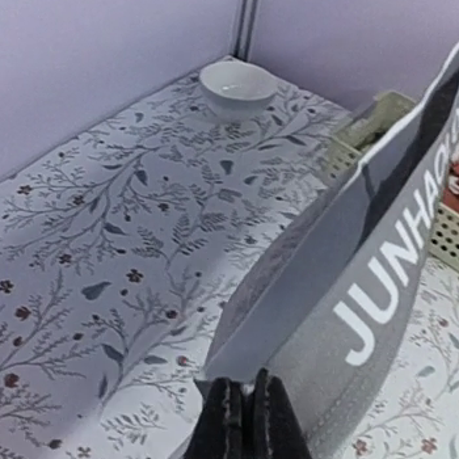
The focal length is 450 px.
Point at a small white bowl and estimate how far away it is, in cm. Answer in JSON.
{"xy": [239, 89], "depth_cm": 65.3}
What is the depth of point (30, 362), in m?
0.36
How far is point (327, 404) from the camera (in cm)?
10.3
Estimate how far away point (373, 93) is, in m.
0.79
